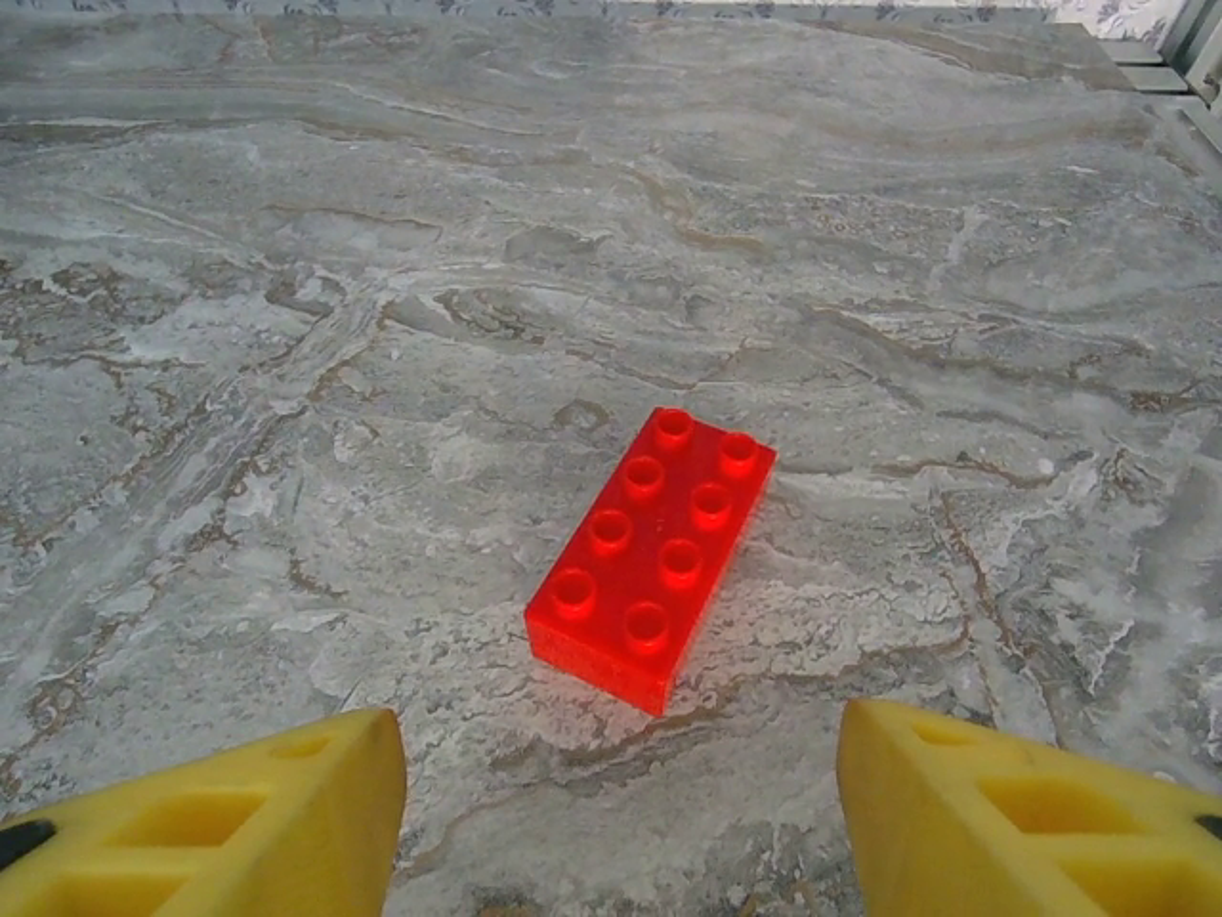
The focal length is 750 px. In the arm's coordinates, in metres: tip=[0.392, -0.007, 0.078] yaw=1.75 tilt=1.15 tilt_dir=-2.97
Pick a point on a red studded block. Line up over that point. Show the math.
Red studded block: at (655, 556)
Where the gripper would land: (621, 858)
Offset right in the image ≈ 0.008 m
Offset up in the image ≈ 0.052 m
Image right, in the arm's axes = (cos(yaw), sin(yaw)) = (cos(1.75), sin(1.75)) = (-0.178, 0.984)
Image up, in the arm's axes = (-sin(yaw), cos(yaw)) = (-0.984, -0.178)
Move = offset right * image right + offset up * image up = 0.008 * (-0.178, 0.984) + 0.052 * (-0.984, -0.178) = (-0.053, -0.001) m
Target = tip + move = (0.392, -0.007) + (-0.053, -0.001) = (0.339, -0.008) m
Distance to move = sqrt((-0.053)^2 + (-0.001)^2) = 0.053 m
Lined up before moving (within 0.02 m)? 0.053 >= 0.02, so no
